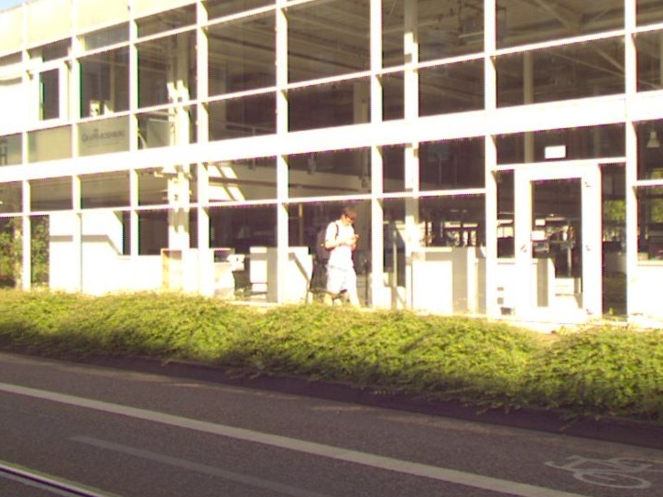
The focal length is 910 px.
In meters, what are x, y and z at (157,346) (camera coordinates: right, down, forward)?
(-2.09, 1.14, 10.98)

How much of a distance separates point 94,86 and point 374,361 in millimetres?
19577

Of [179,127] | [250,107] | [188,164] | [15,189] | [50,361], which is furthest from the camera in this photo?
[250,107]

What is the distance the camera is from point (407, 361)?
8.60m

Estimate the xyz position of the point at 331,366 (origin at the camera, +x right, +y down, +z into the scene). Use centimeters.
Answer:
(0, 113, 908)

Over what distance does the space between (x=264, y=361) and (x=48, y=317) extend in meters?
4.48

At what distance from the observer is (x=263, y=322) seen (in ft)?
32.8

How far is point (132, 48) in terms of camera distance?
757 inches

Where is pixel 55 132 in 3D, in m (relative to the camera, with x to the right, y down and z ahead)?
(-6.42, -2.63, 21.12)

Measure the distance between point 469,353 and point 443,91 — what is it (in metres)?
20.5

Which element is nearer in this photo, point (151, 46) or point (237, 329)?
point (237, 329)

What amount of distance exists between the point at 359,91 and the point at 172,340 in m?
15.2

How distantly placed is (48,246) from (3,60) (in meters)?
4.84

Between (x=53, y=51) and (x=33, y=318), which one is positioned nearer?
(x=33, y=318)

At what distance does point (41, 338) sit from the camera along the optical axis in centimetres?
1251

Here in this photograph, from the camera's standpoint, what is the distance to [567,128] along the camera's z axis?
1262 centimetres

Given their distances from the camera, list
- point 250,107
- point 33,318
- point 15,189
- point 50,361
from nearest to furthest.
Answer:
point 50,361
point 33,318
point 15,189
point 250,107

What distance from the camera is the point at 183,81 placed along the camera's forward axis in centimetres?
1986

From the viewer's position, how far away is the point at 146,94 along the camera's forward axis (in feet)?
72.3

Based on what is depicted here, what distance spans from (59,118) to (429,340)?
19026 mm

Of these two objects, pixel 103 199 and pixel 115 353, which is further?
pixel 103 199

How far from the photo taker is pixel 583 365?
24.5ft

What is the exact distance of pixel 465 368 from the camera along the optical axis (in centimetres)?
818
